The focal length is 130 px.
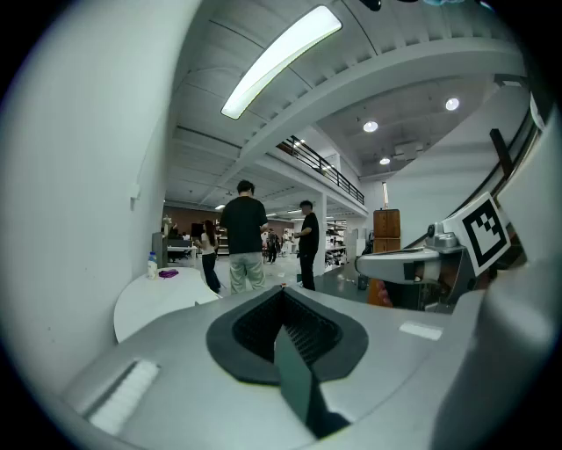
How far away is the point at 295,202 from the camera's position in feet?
18.31

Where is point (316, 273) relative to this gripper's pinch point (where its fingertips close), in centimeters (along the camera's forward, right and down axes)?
(360.0, 108.5, 149.4)

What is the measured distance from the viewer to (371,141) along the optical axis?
4.45m

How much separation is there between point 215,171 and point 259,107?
2.25 m

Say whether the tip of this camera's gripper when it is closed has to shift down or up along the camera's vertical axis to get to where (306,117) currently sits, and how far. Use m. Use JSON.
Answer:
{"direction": "up", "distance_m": 1.197}

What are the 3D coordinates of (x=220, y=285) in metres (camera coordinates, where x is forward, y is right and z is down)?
(3.070, -1.524, 1.643)

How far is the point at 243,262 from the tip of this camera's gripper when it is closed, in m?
1.46

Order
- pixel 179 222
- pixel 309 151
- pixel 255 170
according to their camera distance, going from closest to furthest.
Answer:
pixel 255 170 < pixel 309 151 < pixel 179 222

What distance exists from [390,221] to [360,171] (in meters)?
7.79

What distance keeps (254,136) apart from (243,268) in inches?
75.09

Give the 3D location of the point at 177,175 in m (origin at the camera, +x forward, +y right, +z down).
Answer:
(3.045, -2.841, -1.298)

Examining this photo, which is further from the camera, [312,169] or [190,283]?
[312,169]

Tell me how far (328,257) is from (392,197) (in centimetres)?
292.7

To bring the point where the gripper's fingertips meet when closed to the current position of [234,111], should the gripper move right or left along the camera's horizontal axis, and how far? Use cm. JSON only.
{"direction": "left", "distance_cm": 44.2}

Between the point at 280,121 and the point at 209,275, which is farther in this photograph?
the point at 209,275

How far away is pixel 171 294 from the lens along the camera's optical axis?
1.903 feet

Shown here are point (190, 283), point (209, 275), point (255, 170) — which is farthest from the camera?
point (255, 170)

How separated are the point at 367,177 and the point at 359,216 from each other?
2.38 meters

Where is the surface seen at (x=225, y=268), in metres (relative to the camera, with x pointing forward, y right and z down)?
(4.516, -2.004, 1.719)

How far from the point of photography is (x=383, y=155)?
5.17 meters

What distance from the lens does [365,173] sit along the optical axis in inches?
262.78

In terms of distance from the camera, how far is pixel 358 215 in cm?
678.9

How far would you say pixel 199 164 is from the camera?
269.4 centimetres

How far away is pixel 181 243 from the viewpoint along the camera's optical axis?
3.94 m

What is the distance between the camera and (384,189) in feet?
20.60

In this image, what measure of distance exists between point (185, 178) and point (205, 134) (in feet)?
7.34

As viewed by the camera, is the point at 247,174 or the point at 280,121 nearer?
the point at 280,121
